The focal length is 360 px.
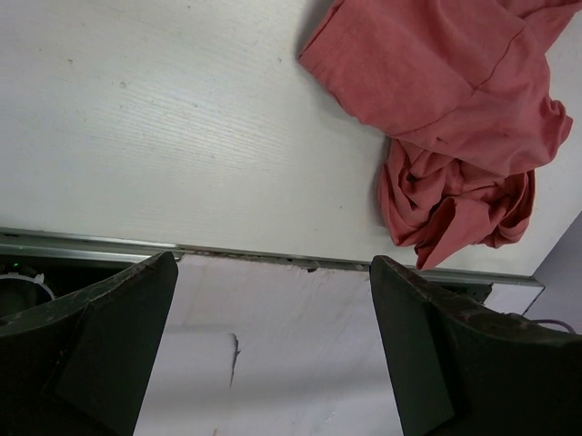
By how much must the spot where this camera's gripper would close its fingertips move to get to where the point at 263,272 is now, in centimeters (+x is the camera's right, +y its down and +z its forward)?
(-1.8, 4.1, 25.6)

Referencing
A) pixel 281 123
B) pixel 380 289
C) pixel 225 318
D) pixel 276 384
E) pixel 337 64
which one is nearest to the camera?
pixel 380 289

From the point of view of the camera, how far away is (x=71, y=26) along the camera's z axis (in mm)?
232

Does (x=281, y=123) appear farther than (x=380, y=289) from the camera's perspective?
Yes

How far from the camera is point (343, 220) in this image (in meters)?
0.42

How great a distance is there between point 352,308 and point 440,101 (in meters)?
0.31

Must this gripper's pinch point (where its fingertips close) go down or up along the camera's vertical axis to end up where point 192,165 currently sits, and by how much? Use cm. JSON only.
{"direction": "up", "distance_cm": 6.6}

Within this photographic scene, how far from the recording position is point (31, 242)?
11.48 inches

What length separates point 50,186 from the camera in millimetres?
277

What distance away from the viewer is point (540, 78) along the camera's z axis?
0.37m

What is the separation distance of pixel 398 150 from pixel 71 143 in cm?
29.9

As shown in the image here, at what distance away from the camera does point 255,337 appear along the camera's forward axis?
0.47 m

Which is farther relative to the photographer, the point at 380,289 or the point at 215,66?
the point at 215,66

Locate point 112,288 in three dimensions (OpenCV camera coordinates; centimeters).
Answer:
(-4.9, 1.9, 10.2)

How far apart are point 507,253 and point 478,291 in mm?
82

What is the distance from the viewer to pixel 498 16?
0.32m

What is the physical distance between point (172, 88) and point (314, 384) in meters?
0.52

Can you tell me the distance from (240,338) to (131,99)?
0.32 metres

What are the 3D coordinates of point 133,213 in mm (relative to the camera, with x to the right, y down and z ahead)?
(-133, -8, 314)

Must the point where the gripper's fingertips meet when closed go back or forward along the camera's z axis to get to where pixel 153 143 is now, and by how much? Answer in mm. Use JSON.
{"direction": "forward", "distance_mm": 141}

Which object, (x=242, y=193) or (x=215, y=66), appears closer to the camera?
(x=215, y=66)

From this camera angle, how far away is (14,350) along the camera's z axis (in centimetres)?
6.3

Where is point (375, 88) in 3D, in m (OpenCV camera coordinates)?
(0.078, -0.114, 0.304)

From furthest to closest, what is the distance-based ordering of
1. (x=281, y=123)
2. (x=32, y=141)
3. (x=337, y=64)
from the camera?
(x=281, y=123)
(x=337, y=64)
(x=32, y=141)

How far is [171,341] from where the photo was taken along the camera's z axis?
1.377ft

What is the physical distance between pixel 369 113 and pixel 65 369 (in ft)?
0.98

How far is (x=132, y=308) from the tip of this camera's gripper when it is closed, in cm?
5.8
